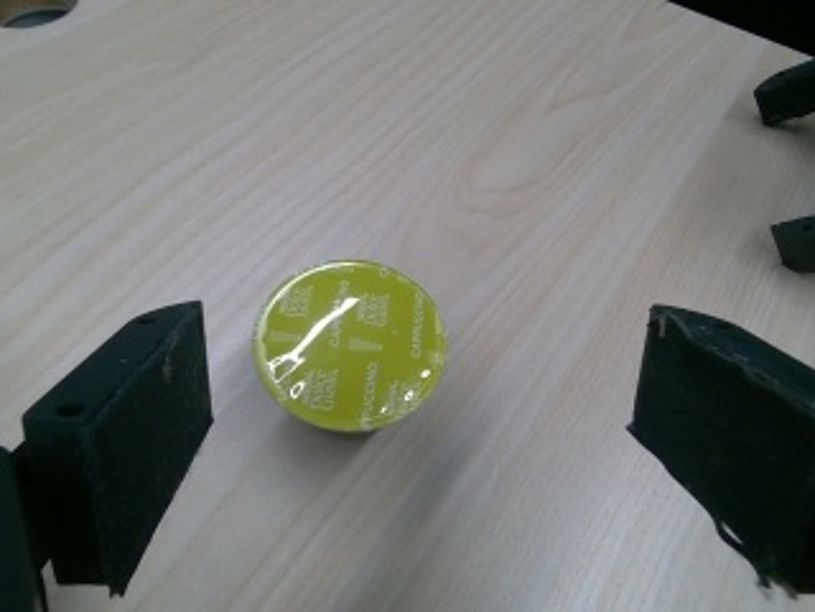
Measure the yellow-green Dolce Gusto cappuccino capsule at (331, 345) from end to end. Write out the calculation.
Real size ≈ 5.0 cm
Edges: (255, 345), (446, 345)
Size in pixels = 446 - 255 = 191 px
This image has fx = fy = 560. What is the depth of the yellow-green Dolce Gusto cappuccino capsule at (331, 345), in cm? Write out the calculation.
Distance from the camera = focal length · real size / size in pixels = 560 · 5.0 / 191 = 14.7 cm
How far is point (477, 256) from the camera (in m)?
0.21
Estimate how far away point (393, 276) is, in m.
0.16
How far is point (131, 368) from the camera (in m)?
0.08
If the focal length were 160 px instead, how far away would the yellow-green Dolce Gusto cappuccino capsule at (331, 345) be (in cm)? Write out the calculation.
Distance from the camera = focal length · real size / size in pixels = 160 · 5.0 / 191 = 4.2 cm
